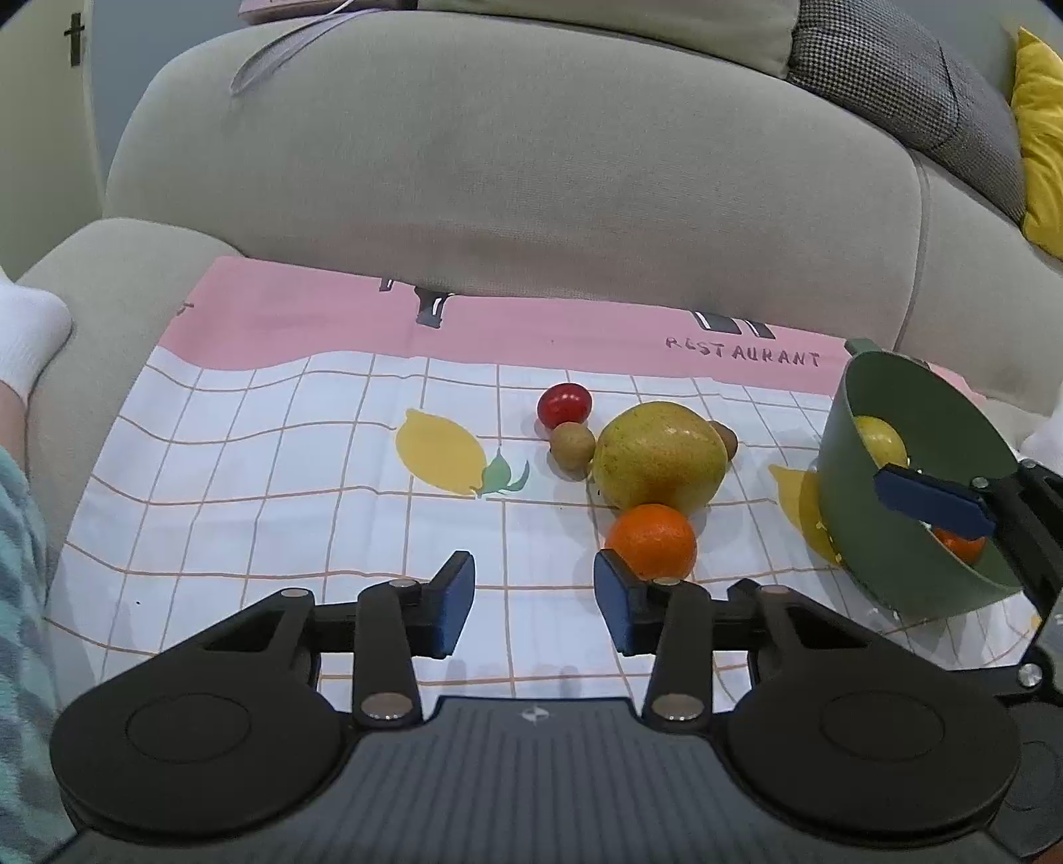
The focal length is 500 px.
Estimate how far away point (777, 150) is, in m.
0.398
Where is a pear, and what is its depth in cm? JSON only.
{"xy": [658, 454], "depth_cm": 23.1}
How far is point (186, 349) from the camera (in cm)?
30.9
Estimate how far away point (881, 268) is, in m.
0.452
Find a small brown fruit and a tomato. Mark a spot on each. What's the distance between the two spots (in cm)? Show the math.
Small brown fruit: at (570, 442), depth ≈ 27.2 cm
Tomato: at (566, 403), depth ≈ 29.0 cm
Gap across the image ≈ 2.3 cm
Depth gap = 29.0 − 27.2 = 1.8 cm
Straight-line distance = √(gap across the image² + depth gap²) = √(2.3² + 1.8²) = 2.9 cm
